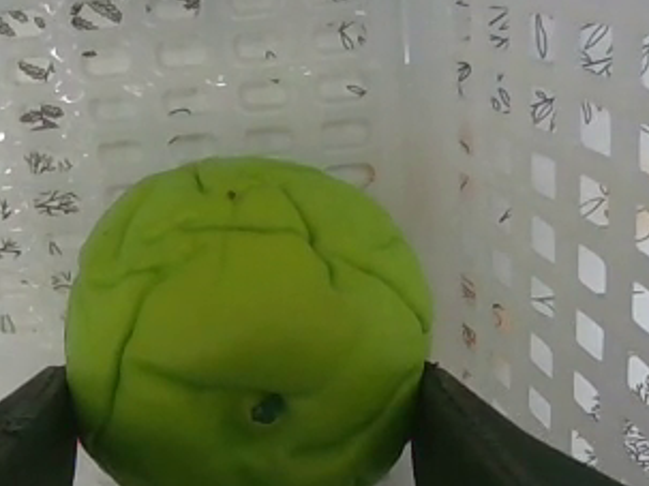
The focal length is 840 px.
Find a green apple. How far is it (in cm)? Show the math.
Location: (249, 311)
Endpoints: (68, 336), (422, 364)
Size in pixels = sqrt((422 - 68)^2 + (364 - 336)^2) = 355 px
Real size ≈ 5.5 cm
Distance from the camera = focal length * real size / size in pixels = 840 * 5.5 / 355 = 13.0 cm
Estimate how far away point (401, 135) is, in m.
0.174
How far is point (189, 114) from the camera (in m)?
0.176
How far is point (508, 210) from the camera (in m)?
0.167
